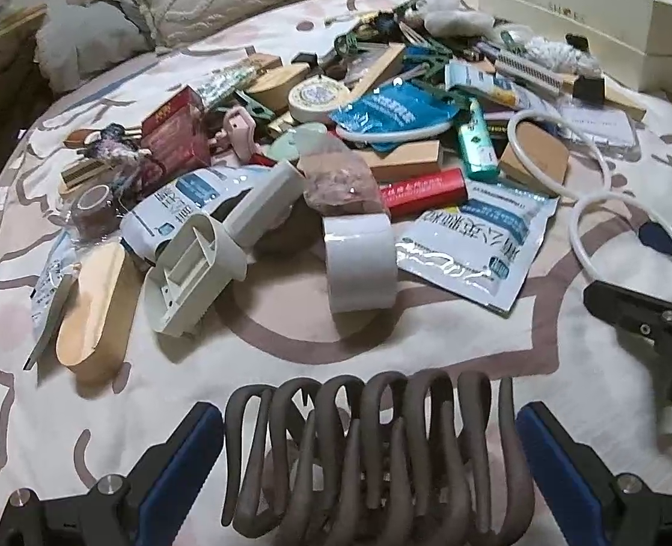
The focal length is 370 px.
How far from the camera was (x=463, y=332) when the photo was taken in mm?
152

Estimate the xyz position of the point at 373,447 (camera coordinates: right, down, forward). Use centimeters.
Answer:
(1.0, 4.8, 9.4)

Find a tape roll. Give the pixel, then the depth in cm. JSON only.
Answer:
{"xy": [357, 264], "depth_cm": 14.7}

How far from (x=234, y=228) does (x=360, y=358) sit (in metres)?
0.085

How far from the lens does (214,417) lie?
10.2 centimetres

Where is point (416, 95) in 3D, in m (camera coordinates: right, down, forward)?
(0.053, -0.123, 0.230)

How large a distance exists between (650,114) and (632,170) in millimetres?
136

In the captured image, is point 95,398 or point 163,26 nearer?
point 95,398

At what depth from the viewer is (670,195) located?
0.175m

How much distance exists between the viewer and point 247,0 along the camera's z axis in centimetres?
63.5

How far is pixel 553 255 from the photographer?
0.166 metres

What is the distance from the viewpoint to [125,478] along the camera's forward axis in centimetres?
6.8

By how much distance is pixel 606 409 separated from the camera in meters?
0.116

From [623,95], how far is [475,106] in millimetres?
181

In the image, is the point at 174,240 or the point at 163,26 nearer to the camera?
the point at 174,240

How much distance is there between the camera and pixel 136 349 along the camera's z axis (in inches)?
7.11

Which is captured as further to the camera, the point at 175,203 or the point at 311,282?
the point at 175,203

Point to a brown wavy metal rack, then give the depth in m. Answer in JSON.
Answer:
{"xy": [377, 468], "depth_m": 0.092}

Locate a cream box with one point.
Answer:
(599, 17)

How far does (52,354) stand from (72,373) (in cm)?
2.7
